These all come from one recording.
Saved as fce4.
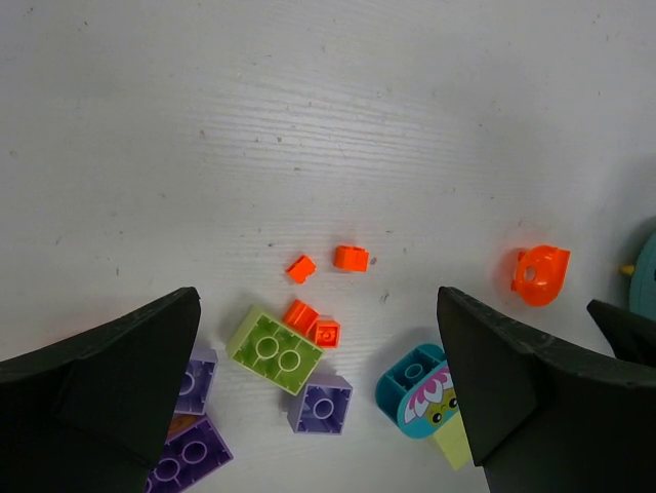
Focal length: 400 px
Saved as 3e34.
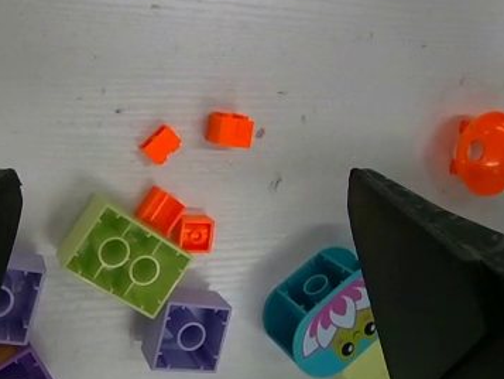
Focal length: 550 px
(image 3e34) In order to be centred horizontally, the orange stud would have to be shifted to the left.
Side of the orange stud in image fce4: right.
